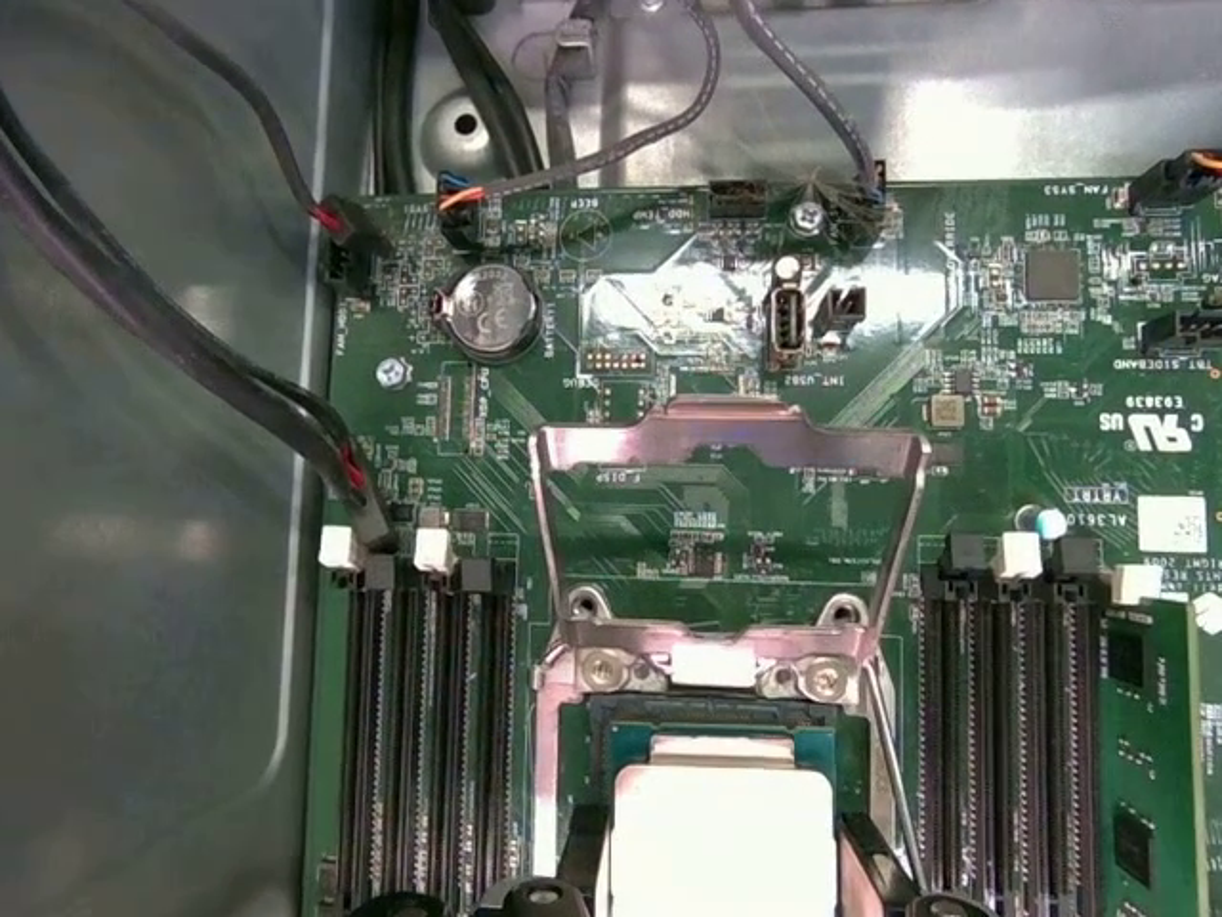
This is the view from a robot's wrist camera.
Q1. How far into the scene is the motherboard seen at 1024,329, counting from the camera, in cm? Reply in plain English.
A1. The motherboard seen at 1024,329 sits 16.5 centimetres from the camera.

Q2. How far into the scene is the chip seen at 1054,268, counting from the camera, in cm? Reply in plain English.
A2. The chip seen at 1054,268 sits 16.4 centimetres from the camera.

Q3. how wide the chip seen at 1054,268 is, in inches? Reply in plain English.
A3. Width-wise, the chip seen at 1054,268 comes in at 0.5 inches.

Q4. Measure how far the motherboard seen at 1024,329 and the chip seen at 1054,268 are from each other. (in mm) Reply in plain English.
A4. The 3D distance between the motherboard seen at 1024,329 and the chip seen at 1054,268 comes to 15 millimetres.

